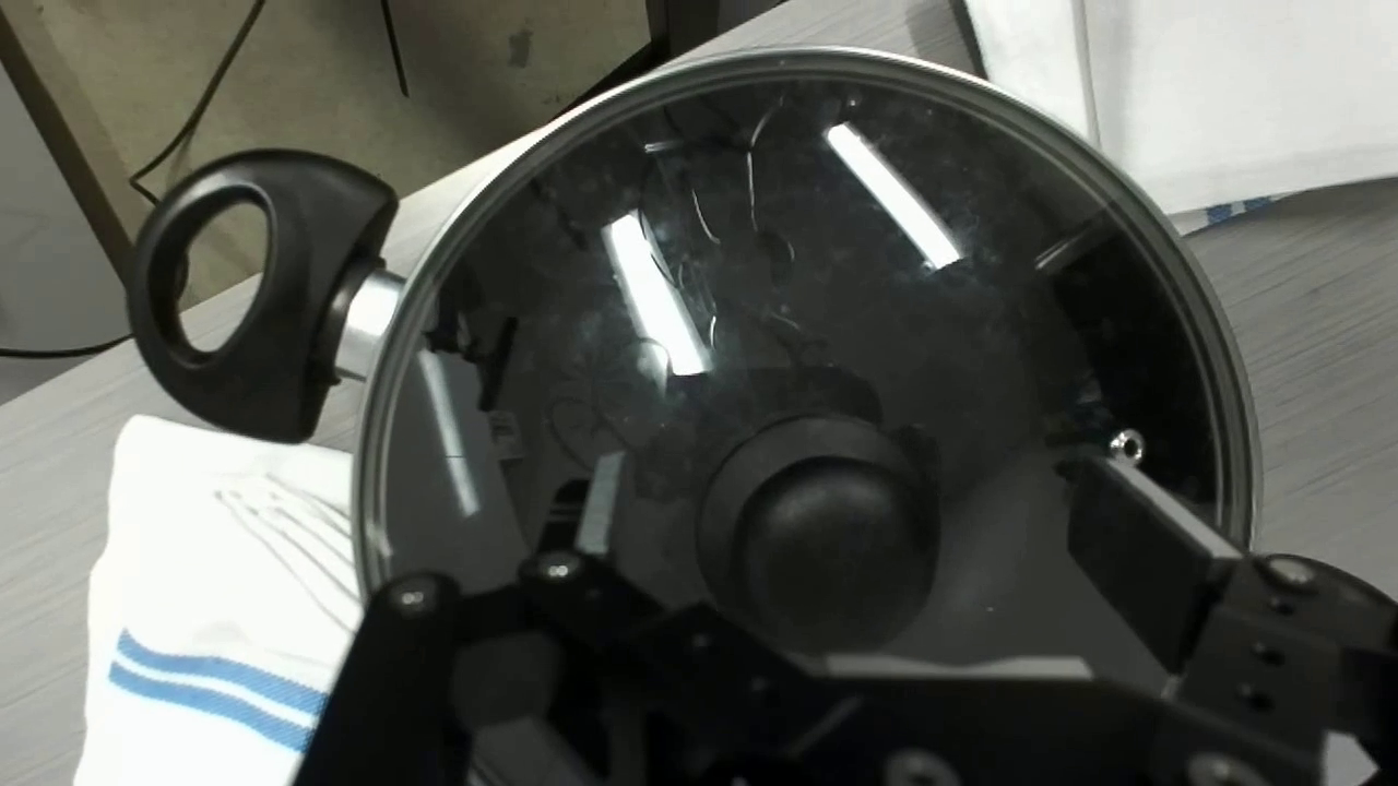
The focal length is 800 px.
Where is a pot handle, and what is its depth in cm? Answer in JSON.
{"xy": [300, 316], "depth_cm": 22.2}
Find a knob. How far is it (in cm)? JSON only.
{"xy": [834, 534], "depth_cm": 17.0}
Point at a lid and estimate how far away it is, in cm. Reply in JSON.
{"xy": [896, 328], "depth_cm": 21.1}
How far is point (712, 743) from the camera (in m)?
0.08
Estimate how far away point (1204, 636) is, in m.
0.10
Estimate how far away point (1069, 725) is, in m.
0.09
